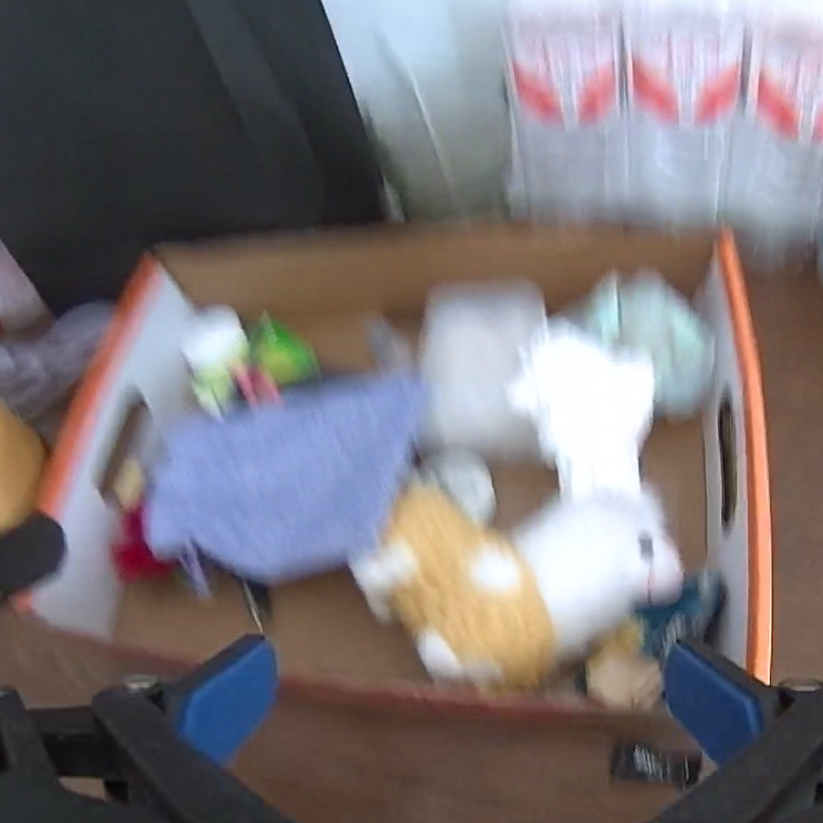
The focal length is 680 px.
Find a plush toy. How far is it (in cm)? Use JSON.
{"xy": [493, 607], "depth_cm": 26.1}
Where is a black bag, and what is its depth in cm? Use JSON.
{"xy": [128, 76], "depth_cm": 27.0}
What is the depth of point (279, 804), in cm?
28.9
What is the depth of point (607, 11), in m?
0.281
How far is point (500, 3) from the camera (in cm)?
31.9
